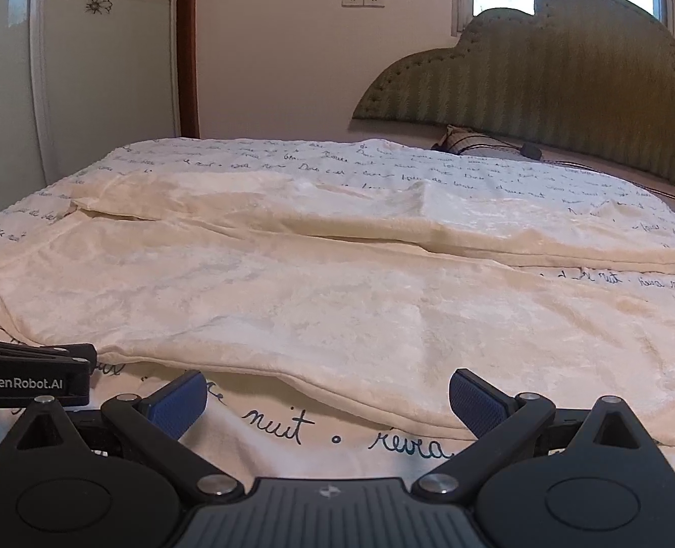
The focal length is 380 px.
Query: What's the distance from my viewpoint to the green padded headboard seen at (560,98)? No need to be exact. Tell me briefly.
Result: Roughly 1244 millimetres.
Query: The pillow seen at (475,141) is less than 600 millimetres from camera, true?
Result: Nope.
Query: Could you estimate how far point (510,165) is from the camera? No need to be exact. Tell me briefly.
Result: Estimated at 718 millimetres.
